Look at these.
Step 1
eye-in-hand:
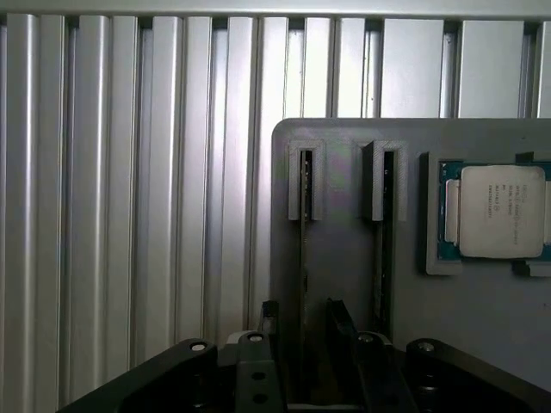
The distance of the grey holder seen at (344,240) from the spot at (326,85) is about 3 inches.
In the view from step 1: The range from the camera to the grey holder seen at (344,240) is 7 inches.
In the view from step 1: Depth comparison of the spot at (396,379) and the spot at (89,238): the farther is the spot at (89,238).
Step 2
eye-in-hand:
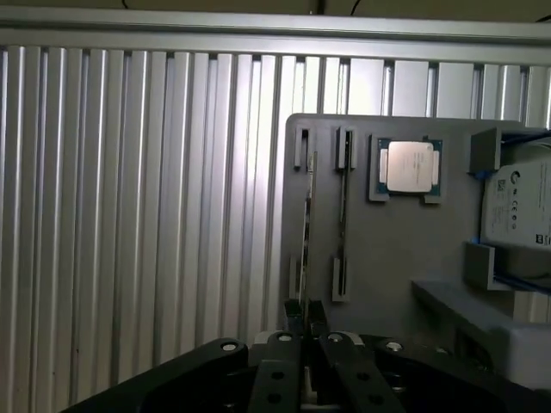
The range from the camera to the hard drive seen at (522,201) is 9 inches.
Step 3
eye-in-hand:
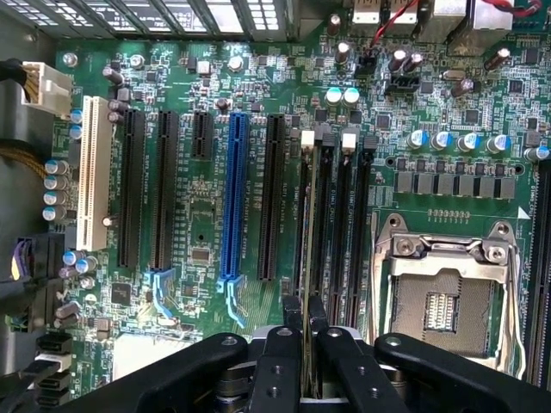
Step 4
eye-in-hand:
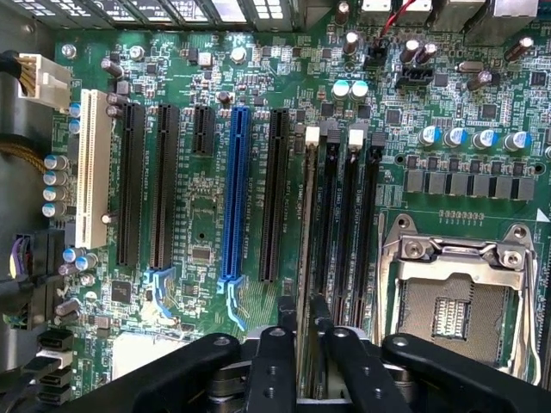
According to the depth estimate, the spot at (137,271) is 8 inches from the camera.
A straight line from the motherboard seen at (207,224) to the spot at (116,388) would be 5 inches long.
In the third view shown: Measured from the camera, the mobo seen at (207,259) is 8 inches away.
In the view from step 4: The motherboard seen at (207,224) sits 7 inches from the camera.
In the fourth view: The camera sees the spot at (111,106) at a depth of 7 inches.
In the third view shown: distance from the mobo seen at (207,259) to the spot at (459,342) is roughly 6 inches
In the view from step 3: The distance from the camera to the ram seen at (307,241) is 7 inches.
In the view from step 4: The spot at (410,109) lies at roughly 7 inches from the camera.
